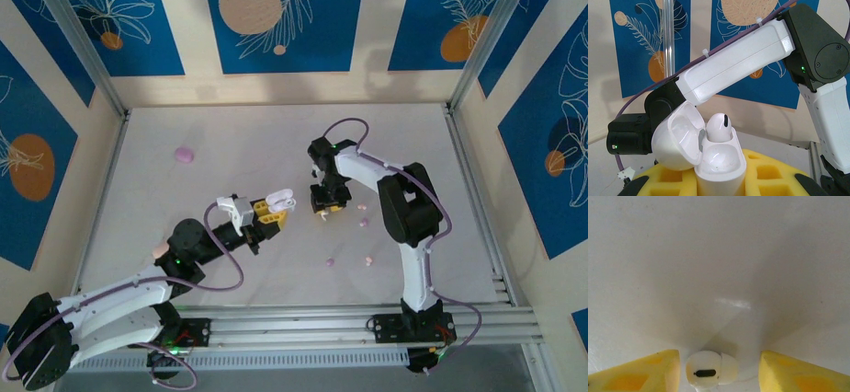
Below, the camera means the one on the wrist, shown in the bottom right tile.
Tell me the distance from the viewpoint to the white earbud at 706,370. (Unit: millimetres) 88 millimetres
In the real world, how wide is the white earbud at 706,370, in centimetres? 1.9 centimetres
